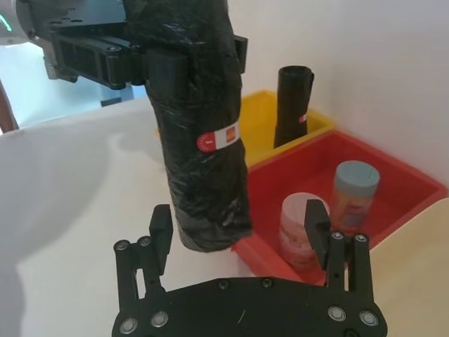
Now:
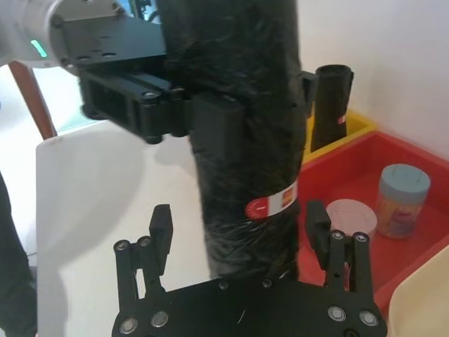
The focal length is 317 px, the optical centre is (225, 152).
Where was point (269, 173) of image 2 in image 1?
moved
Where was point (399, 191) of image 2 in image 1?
[351, 185]
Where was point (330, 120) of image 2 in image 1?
[292, 118]
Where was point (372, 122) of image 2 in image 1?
[331, 122]
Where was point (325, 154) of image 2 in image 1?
[287, 150]
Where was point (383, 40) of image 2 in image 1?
[341, 44]
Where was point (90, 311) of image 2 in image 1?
[49, 306]
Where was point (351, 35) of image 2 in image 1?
[312, 38]
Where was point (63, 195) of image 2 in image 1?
[23, 190]
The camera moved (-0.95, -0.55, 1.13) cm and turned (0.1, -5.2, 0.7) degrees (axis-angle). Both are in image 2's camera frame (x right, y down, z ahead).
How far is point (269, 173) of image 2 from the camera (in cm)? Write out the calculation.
Match in image 1: it moved, so can't triangulate
Estimated depth: about 12.4 cm
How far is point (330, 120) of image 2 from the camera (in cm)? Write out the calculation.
Match in image 1: (292, 118)
Lens distortion: small
Corrected for the turn = (292, 118) rotated by (-0.1, 5.2, -0.7) degrees = (322, 117)
Parallax in x = 322 - 330 = -8 px, too small to triangulate
Estimated depth: about 44.4 cm
